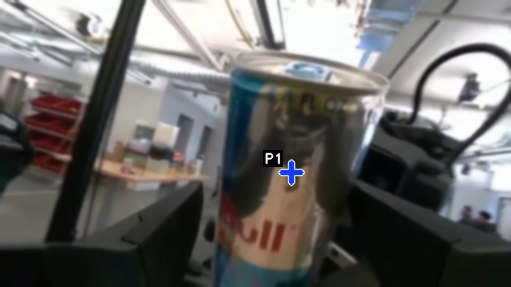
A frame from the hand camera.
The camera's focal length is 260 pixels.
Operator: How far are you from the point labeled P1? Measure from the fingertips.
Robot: 3.1cm.
